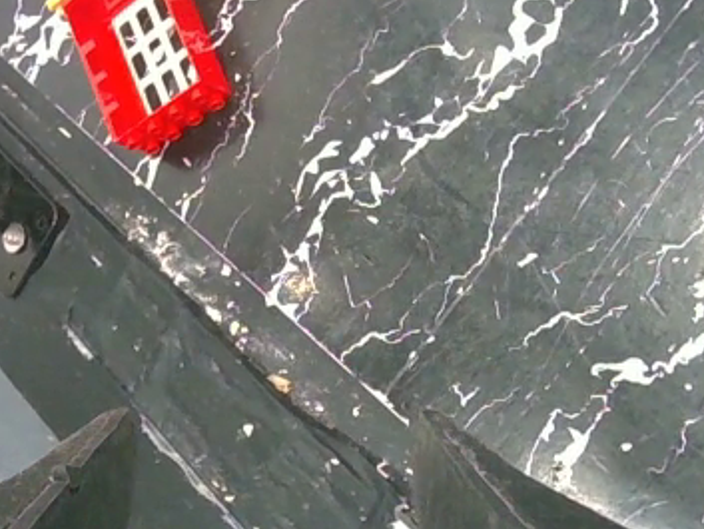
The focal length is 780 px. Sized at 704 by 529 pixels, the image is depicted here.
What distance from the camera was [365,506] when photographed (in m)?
0.361

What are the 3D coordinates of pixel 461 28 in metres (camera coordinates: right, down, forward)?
(0.050, -0.109, 0.379)

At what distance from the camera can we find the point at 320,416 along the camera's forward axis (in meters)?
0.380

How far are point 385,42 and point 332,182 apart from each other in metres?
0.073

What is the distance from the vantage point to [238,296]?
16.33 inches

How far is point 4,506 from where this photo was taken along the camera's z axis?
9.0cm

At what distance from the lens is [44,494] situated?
9.4 cm

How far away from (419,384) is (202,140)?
0.614 ft

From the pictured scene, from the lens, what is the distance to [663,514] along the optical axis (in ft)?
0.997

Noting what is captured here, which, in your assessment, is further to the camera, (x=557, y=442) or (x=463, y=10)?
(x=463, y=10)

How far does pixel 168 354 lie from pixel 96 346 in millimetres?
55

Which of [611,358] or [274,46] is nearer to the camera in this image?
[611,358]

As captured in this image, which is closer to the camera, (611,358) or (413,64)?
(611,358)

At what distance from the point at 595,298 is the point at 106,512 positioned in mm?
254

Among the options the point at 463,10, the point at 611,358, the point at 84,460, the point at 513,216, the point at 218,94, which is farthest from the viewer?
the point at 218,94

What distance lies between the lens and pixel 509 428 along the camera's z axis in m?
0.336

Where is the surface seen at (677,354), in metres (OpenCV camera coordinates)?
(0.126, 0.035, 0.313)

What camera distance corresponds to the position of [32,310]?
1.580ft

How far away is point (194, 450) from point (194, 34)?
222mm

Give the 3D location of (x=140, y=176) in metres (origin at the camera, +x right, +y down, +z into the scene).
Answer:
(-0.125, -0.051, 0.456)

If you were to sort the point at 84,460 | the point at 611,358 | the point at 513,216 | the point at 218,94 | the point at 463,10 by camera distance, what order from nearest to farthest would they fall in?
the point at 84,460 < the point at 611,358 < the point at 513,216 < the point at 463,10 < the point at 218,94

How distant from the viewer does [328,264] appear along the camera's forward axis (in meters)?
0.390

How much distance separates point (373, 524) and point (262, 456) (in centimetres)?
6.9
